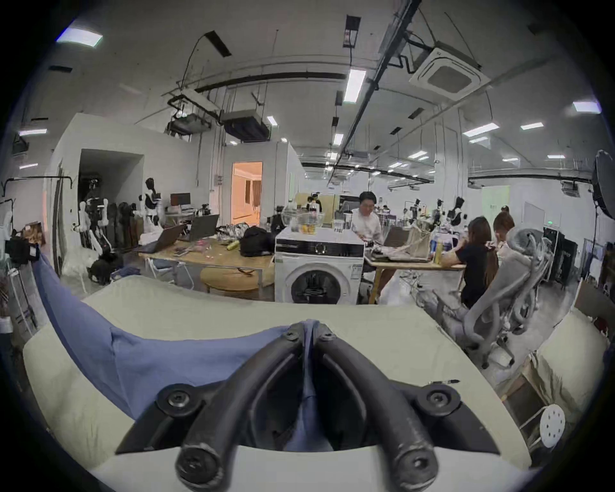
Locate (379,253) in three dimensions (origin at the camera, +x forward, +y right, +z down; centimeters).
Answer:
(118.7, 49.2, 4.7)

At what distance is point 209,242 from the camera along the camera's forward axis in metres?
1.27

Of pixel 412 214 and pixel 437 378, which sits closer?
pixel 437 378

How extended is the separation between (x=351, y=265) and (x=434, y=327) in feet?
2.06

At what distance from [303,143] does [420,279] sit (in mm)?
7789

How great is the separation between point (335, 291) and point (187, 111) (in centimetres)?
580.3

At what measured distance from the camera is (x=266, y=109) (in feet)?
19.46

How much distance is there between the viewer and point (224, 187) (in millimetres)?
5666

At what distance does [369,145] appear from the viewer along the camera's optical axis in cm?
762.5

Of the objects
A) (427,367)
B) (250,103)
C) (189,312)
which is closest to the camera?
(427,367)

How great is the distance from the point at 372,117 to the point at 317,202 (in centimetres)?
465.7

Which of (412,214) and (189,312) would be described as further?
(412,214)

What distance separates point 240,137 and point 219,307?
19.104 ft

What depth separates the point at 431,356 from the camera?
51.6 cm

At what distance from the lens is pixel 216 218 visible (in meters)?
1.47

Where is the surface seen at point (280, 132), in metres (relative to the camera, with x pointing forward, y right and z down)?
(7.542, -1.267, -5.428)

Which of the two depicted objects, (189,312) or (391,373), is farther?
(189,312)

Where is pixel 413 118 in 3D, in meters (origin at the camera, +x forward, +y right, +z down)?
(5.503, 4.430, -5.320)

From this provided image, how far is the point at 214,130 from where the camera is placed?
4653mm

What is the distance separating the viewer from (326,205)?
7.07 m

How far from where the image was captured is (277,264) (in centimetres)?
117.2

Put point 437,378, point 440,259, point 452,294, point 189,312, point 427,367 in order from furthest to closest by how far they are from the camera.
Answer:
point 440,259 → point 452,294 → point 189,312 → point 427,367 → point 437,378

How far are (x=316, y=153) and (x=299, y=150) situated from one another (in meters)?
0.85
